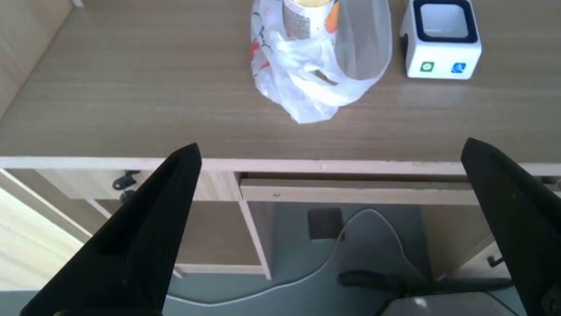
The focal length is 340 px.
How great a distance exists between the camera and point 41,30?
0.575 m

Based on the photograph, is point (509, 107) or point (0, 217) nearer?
point (509, 107)

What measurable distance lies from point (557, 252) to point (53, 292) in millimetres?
112

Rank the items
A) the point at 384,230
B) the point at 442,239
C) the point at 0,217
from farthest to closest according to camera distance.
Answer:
the point at 384,230 > the point at 442,239 > the point at 0,217

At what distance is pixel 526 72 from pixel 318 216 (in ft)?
2.497

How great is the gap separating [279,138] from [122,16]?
1.322 feet

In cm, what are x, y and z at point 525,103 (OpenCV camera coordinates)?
(35.4, -7.9, 47.9)

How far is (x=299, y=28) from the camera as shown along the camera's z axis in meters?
0.439

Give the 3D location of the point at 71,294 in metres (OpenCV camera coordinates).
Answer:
(-0.043, 0.028, 0.072)

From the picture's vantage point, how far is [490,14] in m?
0.607

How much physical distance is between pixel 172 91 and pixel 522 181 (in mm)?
490

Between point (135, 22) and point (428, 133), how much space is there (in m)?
0.525

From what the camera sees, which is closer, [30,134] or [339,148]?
[339,148]

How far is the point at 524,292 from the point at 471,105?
45.7 centimetres

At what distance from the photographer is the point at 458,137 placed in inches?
17.66

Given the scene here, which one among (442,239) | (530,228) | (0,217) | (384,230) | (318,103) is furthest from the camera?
(384,230)

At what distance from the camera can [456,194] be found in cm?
52.5

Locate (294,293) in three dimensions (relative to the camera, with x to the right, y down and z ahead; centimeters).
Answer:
(4.4, 41.2, 102.6)

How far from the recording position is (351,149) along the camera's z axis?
1.457ft

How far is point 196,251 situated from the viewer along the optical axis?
99.9 centimetres

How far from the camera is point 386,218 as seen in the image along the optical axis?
1.134 meters

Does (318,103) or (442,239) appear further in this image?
(442,239)

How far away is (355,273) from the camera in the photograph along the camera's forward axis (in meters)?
1.041
